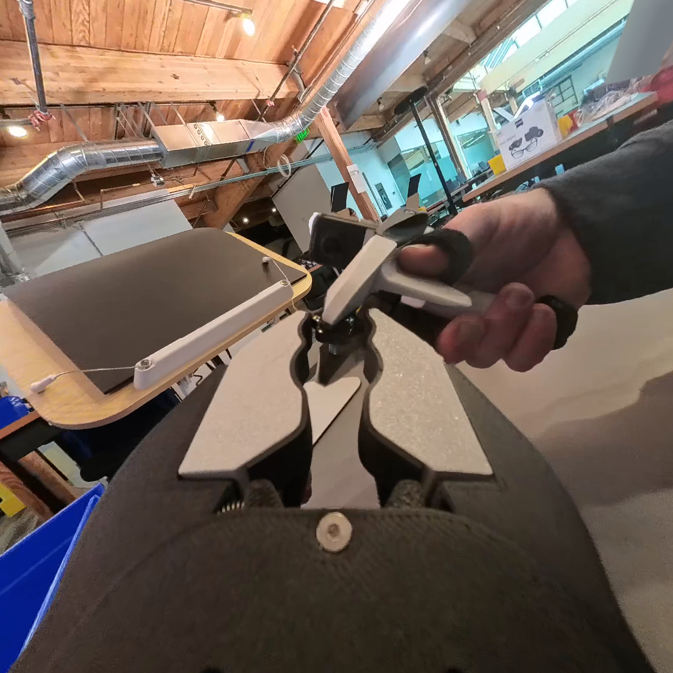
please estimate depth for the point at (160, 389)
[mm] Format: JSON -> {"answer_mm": 272}
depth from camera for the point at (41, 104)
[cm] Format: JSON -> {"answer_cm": 208.0}
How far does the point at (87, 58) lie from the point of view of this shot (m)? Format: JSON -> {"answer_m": 2.449}
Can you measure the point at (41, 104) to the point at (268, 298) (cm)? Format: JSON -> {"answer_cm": 317.3}
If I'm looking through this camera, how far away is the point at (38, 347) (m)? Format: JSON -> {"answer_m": 0.278}
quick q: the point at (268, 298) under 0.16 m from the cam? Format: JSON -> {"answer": false}
